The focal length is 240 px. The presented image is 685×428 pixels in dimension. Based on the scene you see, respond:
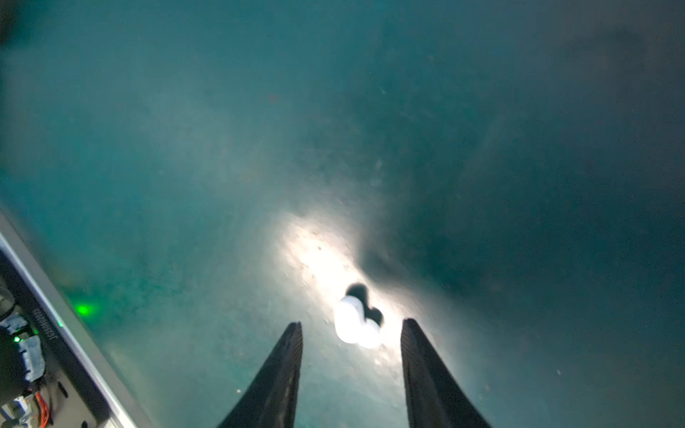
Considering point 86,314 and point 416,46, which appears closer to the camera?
point 416,46

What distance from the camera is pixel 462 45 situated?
11.0 cm

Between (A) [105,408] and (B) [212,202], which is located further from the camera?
(A) [105,408]

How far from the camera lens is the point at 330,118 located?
0.427 ft

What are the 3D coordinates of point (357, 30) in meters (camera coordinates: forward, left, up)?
(0.123, -0.006, 0.079)

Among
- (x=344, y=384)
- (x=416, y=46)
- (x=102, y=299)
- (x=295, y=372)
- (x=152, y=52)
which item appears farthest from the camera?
(x=102, y=299)

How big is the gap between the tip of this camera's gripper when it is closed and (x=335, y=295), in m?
0.042

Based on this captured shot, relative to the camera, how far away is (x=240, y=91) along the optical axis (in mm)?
145

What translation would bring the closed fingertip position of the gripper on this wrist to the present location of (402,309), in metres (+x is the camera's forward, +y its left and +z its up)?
(0.032, -0.031, -0.006)

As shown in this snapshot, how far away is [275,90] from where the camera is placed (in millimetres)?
139

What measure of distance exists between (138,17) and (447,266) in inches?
9.75

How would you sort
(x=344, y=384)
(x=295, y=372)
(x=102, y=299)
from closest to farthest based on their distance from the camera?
(x=295, y=372) < (x=344, y=384) < (x=102, y=299)

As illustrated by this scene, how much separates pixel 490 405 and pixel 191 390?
0.195 metres

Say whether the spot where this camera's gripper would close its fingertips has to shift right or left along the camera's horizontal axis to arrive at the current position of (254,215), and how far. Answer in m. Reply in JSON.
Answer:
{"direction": "left", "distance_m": 0.055}

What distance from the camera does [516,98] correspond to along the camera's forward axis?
10.6 centimetres

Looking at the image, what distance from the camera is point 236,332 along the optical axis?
0.159 metres

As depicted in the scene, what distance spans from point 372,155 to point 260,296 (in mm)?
107

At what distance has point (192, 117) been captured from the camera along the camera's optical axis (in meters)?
0.157

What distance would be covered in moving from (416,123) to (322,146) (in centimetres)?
5.0

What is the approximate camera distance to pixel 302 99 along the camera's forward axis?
0.440 ft

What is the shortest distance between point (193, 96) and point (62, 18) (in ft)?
0.475

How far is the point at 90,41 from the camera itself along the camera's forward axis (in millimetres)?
180

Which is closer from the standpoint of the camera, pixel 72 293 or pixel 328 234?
pixel 328 234

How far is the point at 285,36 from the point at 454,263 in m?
0.144

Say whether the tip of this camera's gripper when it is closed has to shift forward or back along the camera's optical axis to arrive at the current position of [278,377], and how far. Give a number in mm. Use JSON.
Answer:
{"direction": "back", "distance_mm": 27}

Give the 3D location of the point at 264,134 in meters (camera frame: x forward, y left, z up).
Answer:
(0.143, 0.048, 0.034)

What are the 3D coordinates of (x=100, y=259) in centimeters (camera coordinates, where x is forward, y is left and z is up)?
(19.4, 19.7, -4.9)
